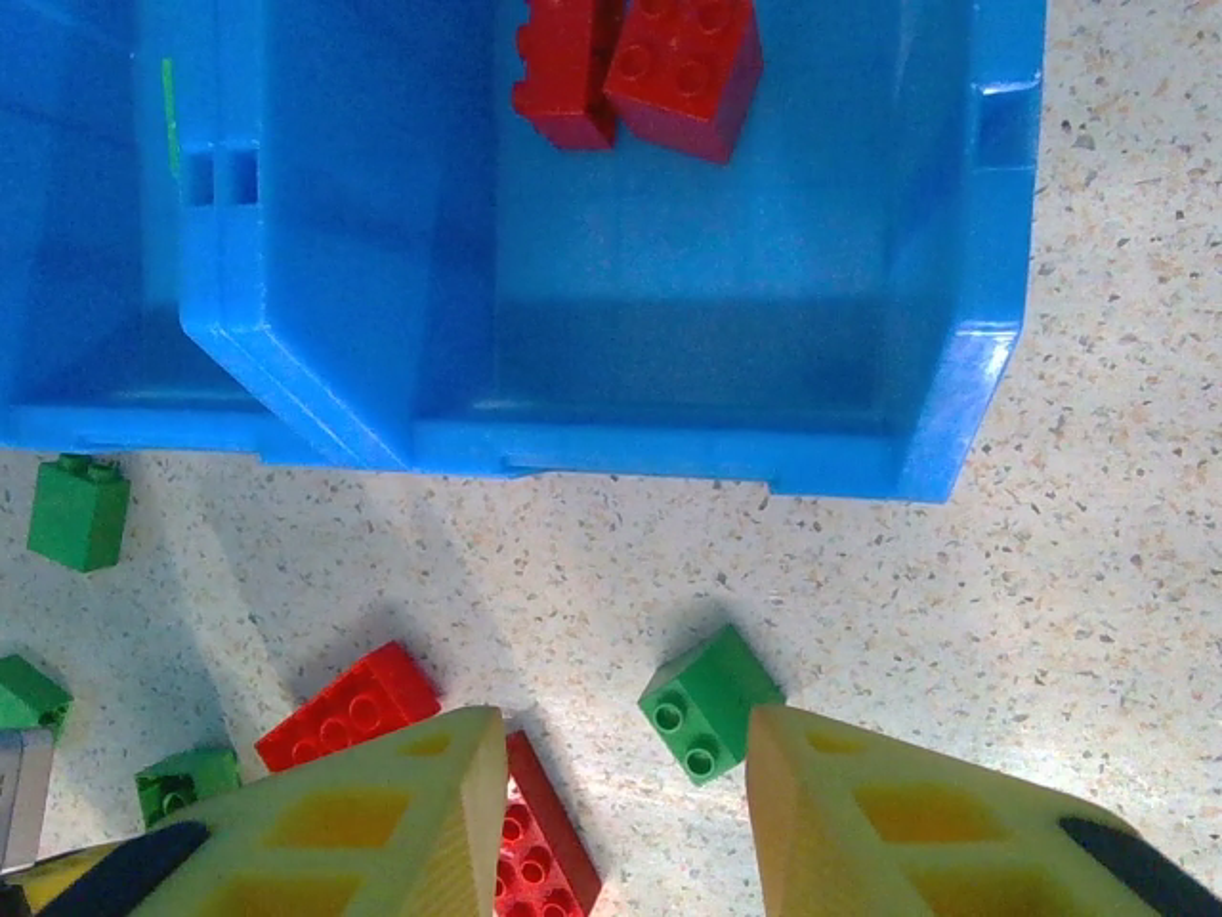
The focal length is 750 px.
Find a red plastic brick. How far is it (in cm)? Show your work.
Pixel: (384, 696)
Endpoints: (261, 753), (423, 672)
Apparent span = sqrt((423 - 261)^2 + (753 - 672)^2) = 181 px
Real span: about 6.9 cm
Depth = focal length * real span / apparent span = 750 * 6.9 / 181 = 28.6 cm
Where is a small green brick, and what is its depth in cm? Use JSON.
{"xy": [697, 702], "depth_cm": 22.3}
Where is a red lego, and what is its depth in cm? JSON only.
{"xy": [680, 85], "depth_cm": 19.5}
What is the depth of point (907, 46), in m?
0.210
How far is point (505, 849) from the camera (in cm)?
25.5
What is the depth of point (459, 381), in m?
0.228
